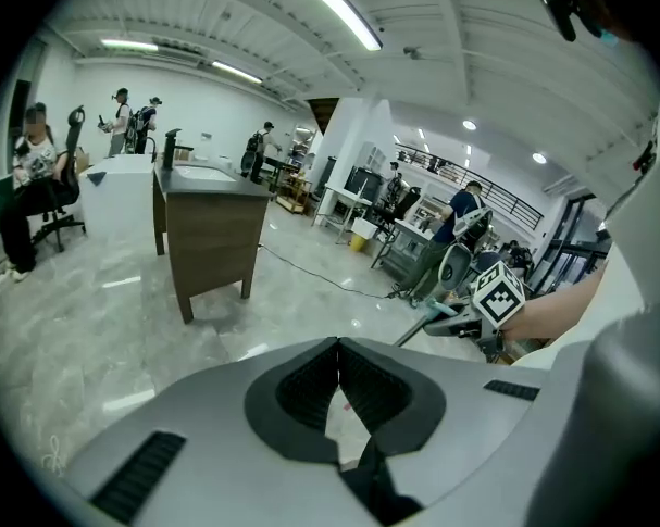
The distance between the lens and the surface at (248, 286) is 103.1cm.
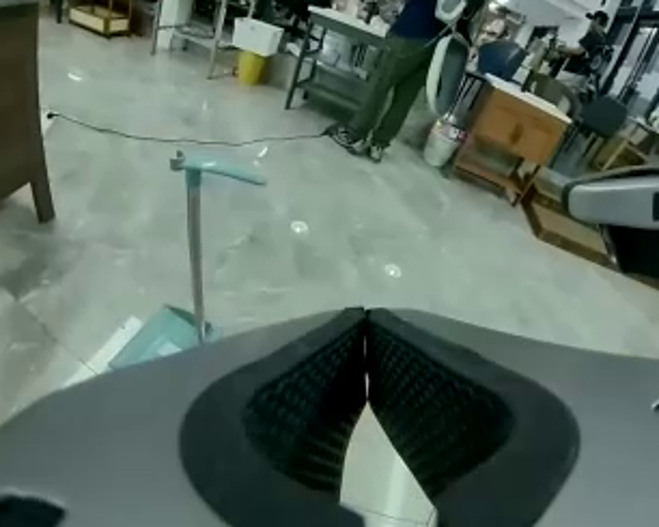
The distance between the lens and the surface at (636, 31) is 318.0cm.
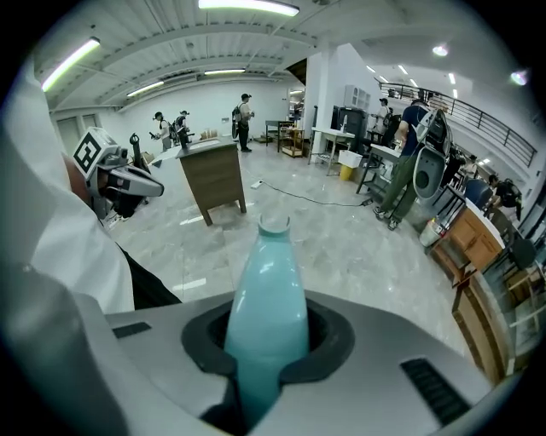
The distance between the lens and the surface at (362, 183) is 165.8cm.
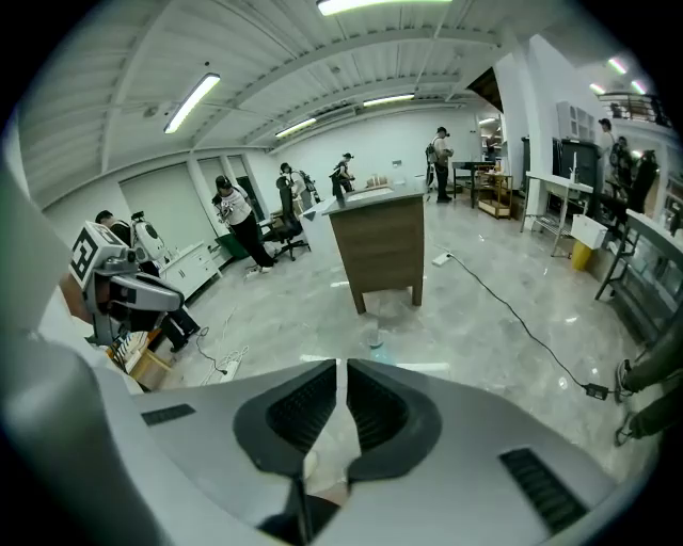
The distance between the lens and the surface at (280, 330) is 125.0cm.
